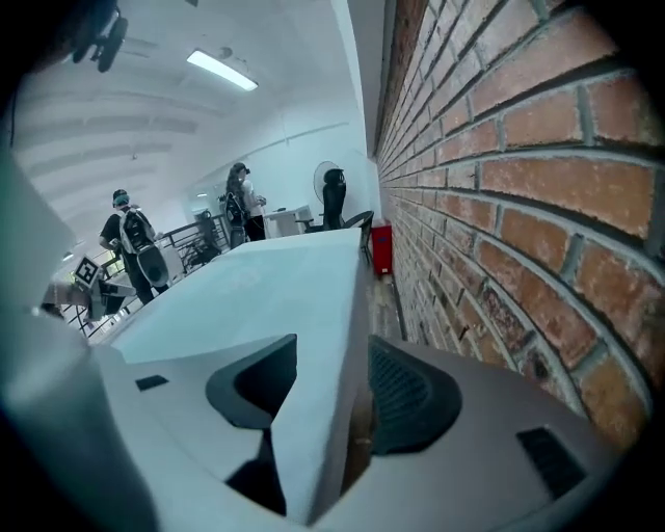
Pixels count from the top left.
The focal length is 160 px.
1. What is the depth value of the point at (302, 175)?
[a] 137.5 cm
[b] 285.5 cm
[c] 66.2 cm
b
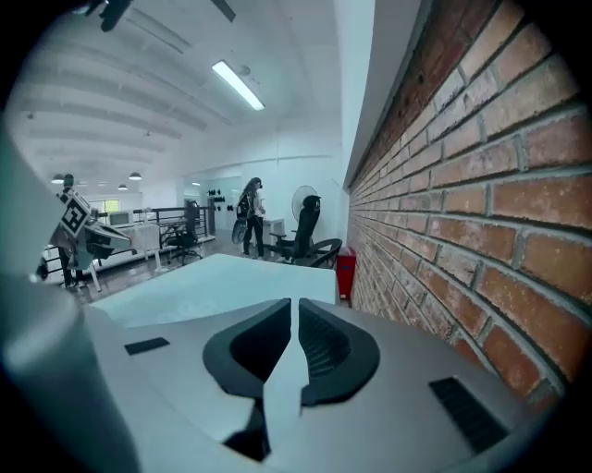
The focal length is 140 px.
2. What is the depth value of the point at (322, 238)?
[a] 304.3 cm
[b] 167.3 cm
a
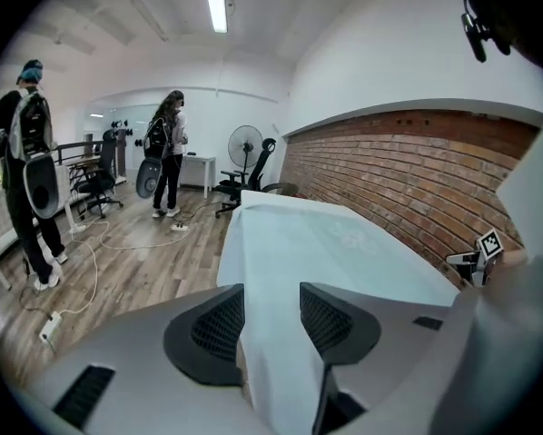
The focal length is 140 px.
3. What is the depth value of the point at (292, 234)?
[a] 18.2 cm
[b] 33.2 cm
b
